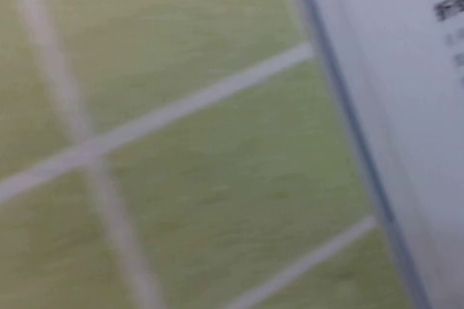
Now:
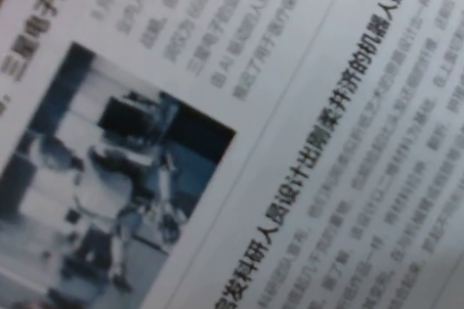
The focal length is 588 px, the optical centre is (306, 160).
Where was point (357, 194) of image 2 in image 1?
out of view
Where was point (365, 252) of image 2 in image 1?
out of view
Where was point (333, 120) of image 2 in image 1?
out of view
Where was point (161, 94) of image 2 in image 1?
out of view
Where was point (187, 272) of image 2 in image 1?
out of view
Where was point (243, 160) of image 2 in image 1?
out of view
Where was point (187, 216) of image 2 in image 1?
out of view
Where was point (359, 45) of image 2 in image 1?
out of view
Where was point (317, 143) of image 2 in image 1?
out of view
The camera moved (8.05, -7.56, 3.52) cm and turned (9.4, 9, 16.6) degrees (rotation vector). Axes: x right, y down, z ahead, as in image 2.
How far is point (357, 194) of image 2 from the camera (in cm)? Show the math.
In image 1: out of view, so can't triangulate
Depth ≈ 11.1 cm
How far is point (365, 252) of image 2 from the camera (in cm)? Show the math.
In image 1: out of view, so can't triangulate
Depth ≈ 11.1 cm
